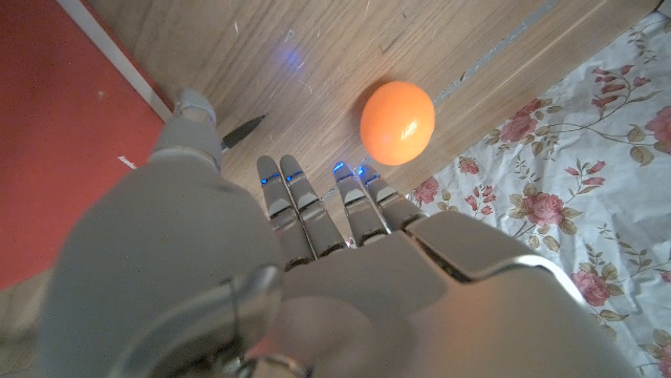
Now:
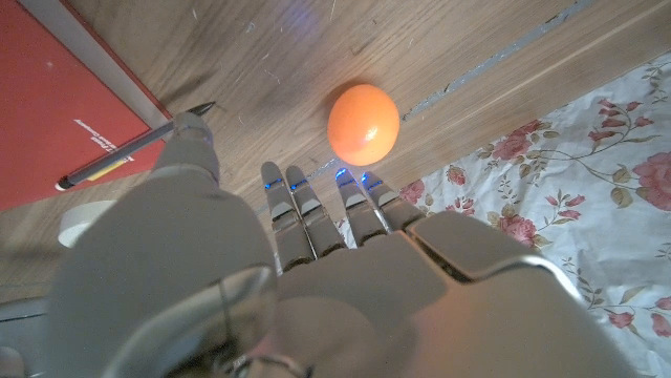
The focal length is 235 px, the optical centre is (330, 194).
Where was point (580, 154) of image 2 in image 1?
[589, 122]
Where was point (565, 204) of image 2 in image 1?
[587, 172]
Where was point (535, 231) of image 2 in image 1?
[563, 204]
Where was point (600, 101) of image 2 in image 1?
[593, 70]
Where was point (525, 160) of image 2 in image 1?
[535, 137]
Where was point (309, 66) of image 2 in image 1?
[341, 70]
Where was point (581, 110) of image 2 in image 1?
[577, 82]
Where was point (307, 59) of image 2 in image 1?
[340, 63]
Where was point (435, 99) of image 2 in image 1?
[452, 89]
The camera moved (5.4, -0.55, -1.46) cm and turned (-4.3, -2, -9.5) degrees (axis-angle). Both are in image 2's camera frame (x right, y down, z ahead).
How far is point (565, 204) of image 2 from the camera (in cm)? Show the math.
Same point in image 1: (587, 172)
Lens distortion: small
With the camera's turn undone = (587, 172) rotated by (4.3, 2, 9.5) degrees = (608, 198)
Parallax in x = 608 - 565 = 43 px
Pixels from centre = 608 - 330 = 278 px
Depth = (focal length * move right - pixels from centre * move ahead) / parallax = (235 * 5.4 - 278 * (-1.46)) / 43 = (1269 - (-405.88)) / 43 = 1674.88 / 43 = 39.0 cm
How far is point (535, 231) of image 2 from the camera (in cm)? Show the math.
Same point in image 1: (563, 204)
Lens distortion: small
With the camera's turn undone = (563, 204) rotated by (4.3, 2, 9.5) degrees = (575, 227)
Parallax in x = 575 - 535 = 40 px
Pixels from centre = 575 - 330 = 245 px
Depth = (focal length * move right - pixels from centre * move ahead) / parallax = (235 * 5.4 - 245 * (-1.46)) / 40 = (1269 - (-357.7)) / 40 = 1626.7 / 40 = 40.7 cm
